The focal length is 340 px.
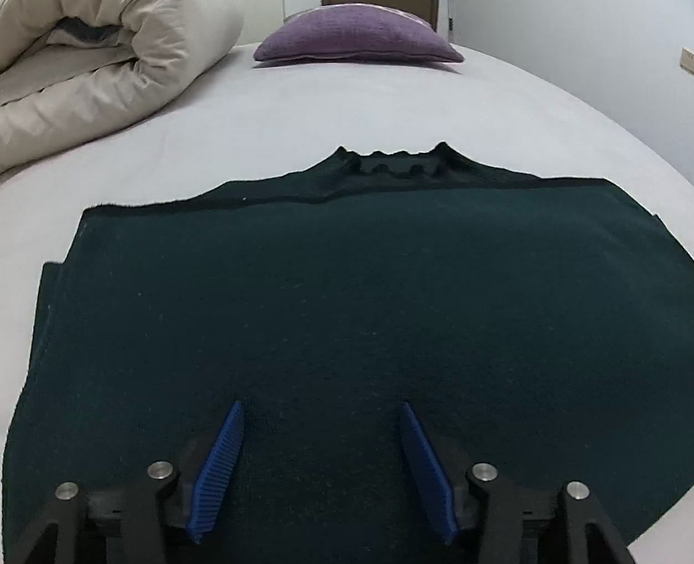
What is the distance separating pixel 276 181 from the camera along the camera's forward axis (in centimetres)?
23.0

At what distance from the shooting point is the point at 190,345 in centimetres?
12.6

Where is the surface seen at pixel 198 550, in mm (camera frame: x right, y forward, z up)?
(-45, 73, -83)

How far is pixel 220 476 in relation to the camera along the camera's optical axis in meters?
0.077

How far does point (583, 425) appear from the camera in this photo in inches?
4.10

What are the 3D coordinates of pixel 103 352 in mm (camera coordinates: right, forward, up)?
(-110, 122, -29)

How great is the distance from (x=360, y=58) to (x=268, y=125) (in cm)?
41.5

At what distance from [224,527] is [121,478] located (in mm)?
43

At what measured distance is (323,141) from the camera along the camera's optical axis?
302 millimetres

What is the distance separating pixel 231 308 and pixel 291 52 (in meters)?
0.645

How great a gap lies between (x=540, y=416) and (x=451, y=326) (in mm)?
53

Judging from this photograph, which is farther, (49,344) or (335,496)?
(49,344)

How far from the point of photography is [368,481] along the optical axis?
94 millimetres

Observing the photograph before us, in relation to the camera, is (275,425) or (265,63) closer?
(275,425)

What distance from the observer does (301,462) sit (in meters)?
0.097

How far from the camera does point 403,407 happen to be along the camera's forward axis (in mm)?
106

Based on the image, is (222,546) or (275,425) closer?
(222,546)

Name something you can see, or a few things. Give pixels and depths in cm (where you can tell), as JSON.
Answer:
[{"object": "purple pillow", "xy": [358, 35], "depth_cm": 54.5}, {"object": "rolled beige duvet", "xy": [70, 77]}, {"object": "dark green garment", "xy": [347, 293], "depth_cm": 14.6}]
